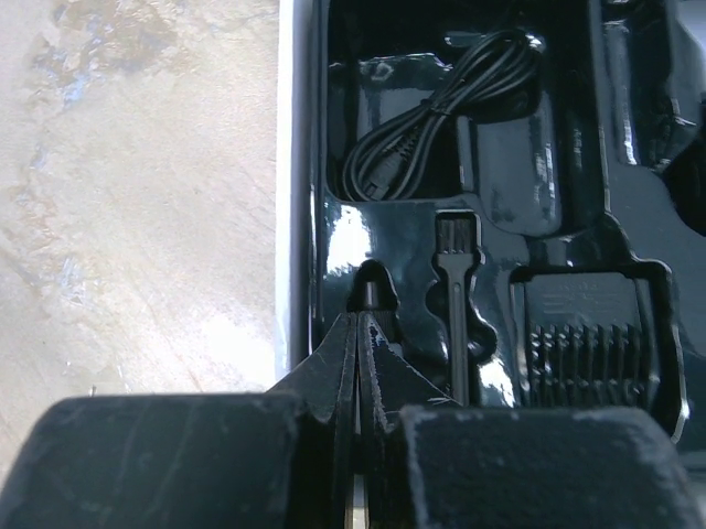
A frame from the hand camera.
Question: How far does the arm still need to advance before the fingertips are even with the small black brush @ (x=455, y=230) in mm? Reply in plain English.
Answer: Around 30 mm to go.

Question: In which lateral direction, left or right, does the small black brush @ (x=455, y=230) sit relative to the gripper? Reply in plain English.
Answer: My answer: right.

